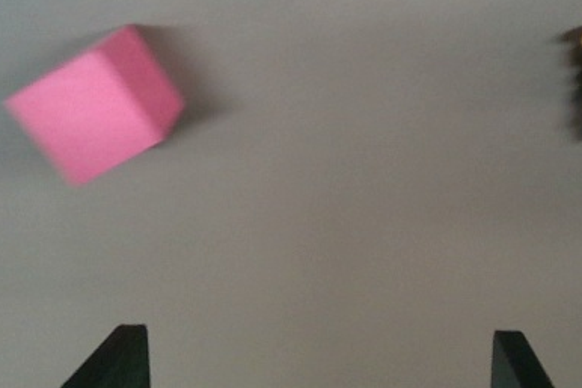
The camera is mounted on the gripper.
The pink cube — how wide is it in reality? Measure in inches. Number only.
3.1

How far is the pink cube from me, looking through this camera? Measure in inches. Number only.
12.2

